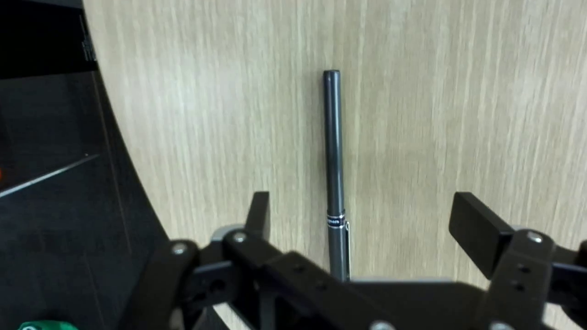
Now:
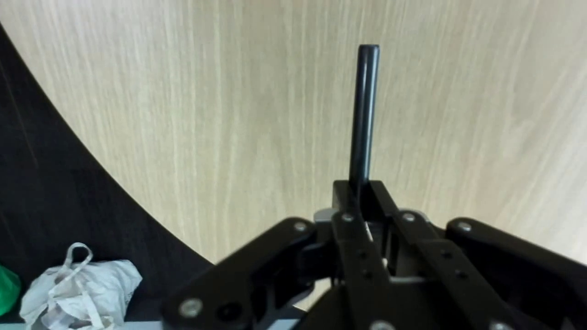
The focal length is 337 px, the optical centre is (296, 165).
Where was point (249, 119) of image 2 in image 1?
[391, 264]
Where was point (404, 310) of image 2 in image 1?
on the gripper
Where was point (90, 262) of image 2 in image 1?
out of view
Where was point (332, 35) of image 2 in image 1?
[502, 170]
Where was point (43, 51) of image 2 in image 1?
[176, 200]
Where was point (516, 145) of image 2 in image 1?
out of view
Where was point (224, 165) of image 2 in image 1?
hidden
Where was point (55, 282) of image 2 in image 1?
out of view
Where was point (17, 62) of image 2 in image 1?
[124, 158]
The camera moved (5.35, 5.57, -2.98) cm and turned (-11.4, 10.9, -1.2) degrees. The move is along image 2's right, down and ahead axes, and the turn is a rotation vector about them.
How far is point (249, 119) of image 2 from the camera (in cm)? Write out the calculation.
Match in image 1: (391, 264)
Lens distortion: small
With the camera's turn undone = (391, 264) rotated by (11.4, -10.9, 1.2) degrees = (321, 193)
Shift in y = 193 - 119 = 74 px
Pixels from centre = 193 - 165 = 28 px
Depth = (focal length · move down - pixels from centre · move ahead) / shift = (337 · 5.57 - 28 · (-2.98)) / 74 = (1877.09 - (-83.44)) / 74 = 1960.53 / 74 = 26.5 cm
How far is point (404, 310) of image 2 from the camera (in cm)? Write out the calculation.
Match in image 1: it moves with the camera, so can't triangulate
Estimated depth ≈ 8.0 cm
